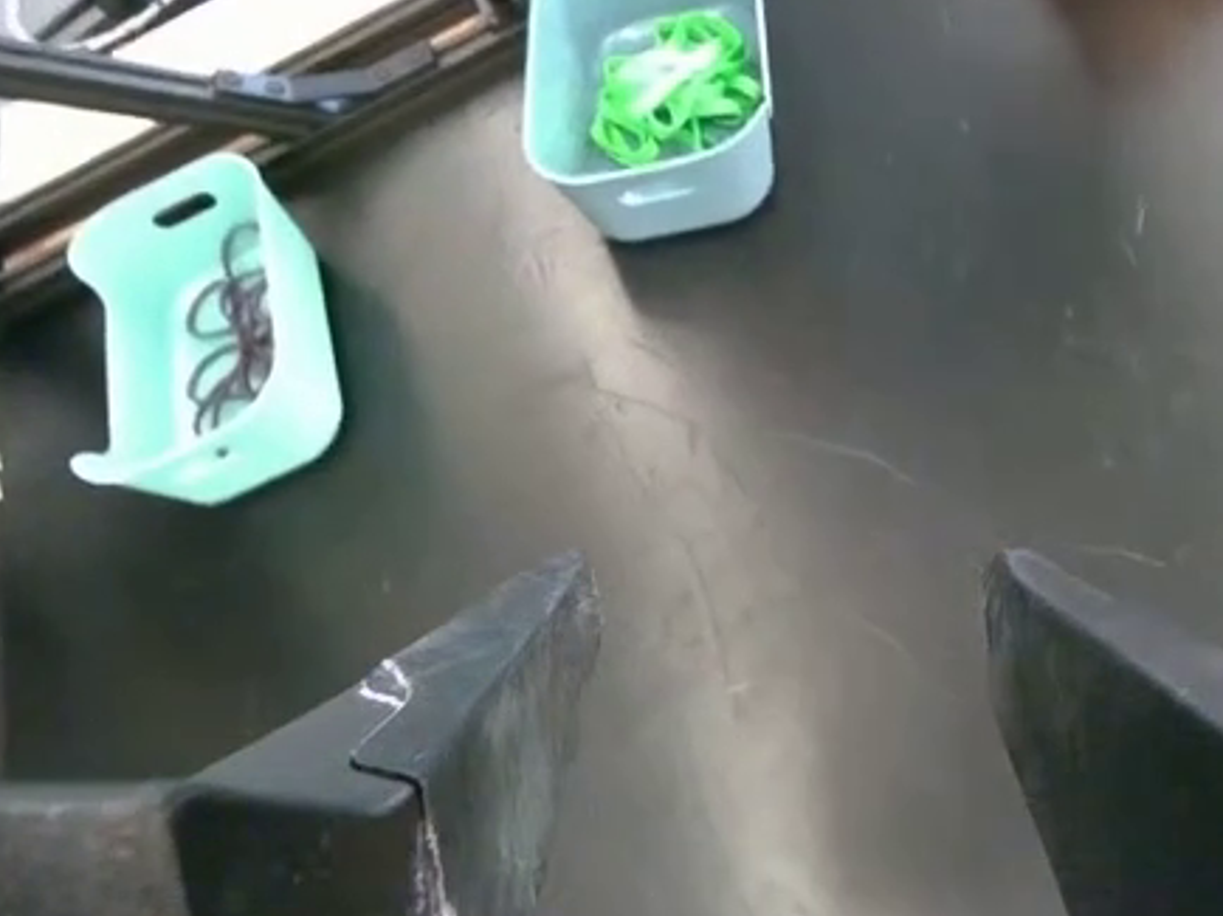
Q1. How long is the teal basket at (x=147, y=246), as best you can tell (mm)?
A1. 164

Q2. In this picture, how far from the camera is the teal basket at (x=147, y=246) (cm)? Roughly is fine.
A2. 45

